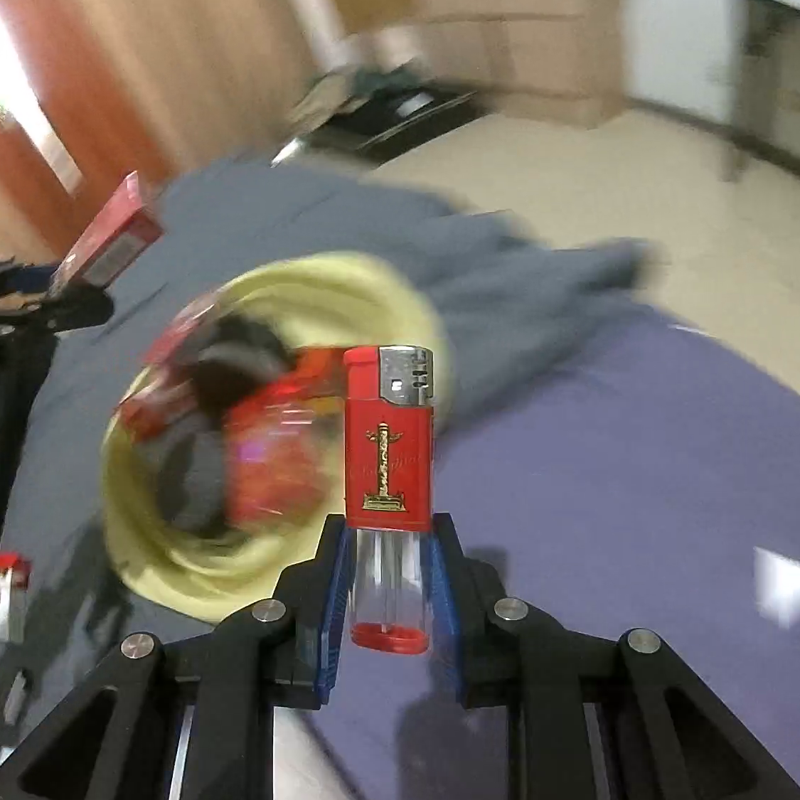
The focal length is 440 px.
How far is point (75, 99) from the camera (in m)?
1.060
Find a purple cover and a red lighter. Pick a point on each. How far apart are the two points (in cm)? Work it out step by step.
Purple cover: pixel (623, 498), depth ≈ 24.2 cm
Red lighter: pixel (390, 380), depth ≈ 11.1 cm
Offset across the image ≈ 15.6 cm
Depth offset = 24.2 - 11.1 = 13.1 cm
Straight-line distance = √(offset across the image² + depth offset²) = √(15.6² + 13.1²) = 20.4 cm
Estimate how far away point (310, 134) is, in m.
1.654
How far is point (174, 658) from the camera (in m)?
0.067
